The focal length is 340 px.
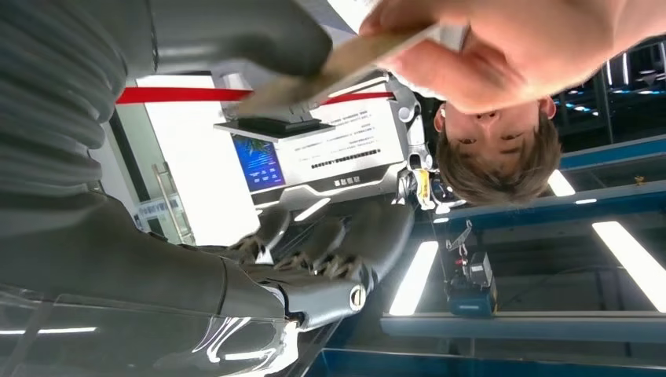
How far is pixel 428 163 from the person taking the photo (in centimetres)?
175.9
